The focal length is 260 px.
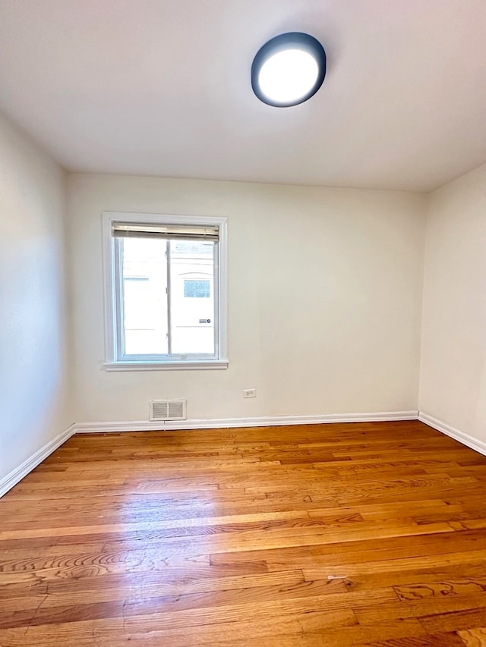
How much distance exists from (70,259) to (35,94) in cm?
130

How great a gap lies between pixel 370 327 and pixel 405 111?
190 centimetres

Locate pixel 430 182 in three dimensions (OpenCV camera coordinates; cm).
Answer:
(189, -143, 266)

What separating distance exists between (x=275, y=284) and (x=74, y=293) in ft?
6.55

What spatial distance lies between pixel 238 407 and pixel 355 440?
3.88ft

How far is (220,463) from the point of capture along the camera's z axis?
214 centimetres

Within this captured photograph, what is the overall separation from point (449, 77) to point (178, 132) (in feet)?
5.43

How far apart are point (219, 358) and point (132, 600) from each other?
1.85m

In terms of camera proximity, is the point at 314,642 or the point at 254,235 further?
the point at 254,235

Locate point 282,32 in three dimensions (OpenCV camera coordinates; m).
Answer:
(0.18, -1.32, 1.20)

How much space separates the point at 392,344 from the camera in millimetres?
2953

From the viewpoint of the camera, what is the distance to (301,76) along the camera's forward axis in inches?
53.2

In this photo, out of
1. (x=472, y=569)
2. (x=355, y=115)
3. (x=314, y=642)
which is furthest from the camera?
(x=355, y=115)

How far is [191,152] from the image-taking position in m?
2.14

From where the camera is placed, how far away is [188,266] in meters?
2.73

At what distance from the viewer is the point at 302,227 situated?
277cm

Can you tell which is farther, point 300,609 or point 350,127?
point 350,127

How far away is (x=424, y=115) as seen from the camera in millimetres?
1716

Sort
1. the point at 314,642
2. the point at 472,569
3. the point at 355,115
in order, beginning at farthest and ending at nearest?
1. the point at 355,115
2. the point at 472,569
3. the point at 314,642

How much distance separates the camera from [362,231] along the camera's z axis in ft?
9.33

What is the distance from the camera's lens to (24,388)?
1.98 metres

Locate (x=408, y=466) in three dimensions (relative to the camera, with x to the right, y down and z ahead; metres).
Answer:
(1.33, 1.15, 2.12)

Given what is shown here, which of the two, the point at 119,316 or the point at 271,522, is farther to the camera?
the point at 119,316
